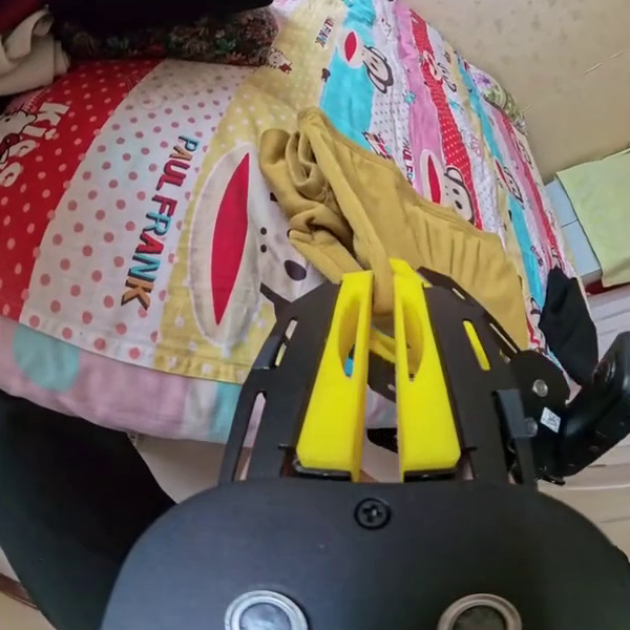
> Going by depth from the camera, is the point at x=491, y=35 the nearer one relative to the point at x=143, y=285? Return a boolean.
False
> Give an estimate of the distance between the point at x=502, y=521 and the point at x=518, y=82. [cm] No need to be exact. Spell it out.
Two hundred one centimetres.
> What's the as-the-crow-flies distance from the point at x=143, y=285 to the point at x=129, y=177? [cm] No need to be exact. Spell it out.
Ten centimetres.
